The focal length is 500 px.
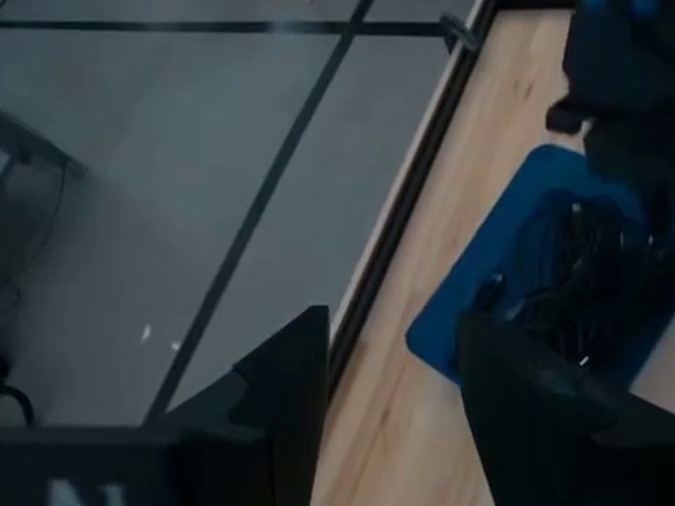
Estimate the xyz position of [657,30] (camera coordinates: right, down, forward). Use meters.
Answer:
(0.152, -0.106, 0.230)

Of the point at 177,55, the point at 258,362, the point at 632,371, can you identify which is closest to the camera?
the point at 258,362

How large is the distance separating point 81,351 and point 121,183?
0.827 meters

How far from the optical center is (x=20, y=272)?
253.4 cm

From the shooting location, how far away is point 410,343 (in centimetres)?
54.9

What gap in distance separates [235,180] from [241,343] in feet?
2.374

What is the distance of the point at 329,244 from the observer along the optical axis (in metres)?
1.768

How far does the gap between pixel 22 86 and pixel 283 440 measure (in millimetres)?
4115

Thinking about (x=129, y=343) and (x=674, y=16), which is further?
(x=129, y=343)

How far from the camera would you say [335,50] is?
7.204ft

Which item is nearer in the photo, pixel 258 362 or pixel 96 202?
pixel 258 362

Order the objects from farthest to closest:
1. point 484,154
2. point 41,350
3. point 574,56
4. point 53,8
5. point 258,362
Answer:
point 53,8, point 41,350, point 484,154, point 574,56, point 258,362

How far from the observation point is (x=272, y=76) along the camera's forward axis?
2319 millimetres

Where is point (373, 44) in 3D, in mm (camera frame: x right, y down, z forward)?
(152, -881, 2103)

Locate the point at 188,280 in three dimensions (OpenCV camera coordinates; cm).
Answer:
(-58.5, 10.7, 200.3)

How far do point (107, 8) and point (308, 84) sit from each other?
2036mm

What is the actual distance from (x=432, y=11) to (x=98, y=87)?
201.1 centimetres

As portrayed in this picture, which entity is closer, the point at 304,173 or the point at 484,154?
the point at 484,154

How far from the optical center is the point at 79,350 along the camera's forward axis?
2121 millimetres

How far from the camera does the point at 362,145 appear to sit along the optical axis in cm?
189.3

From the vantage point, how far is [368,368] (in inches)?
22.23

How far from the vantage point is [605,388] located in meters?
0.069

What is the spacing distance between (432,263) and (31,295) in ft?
7.925
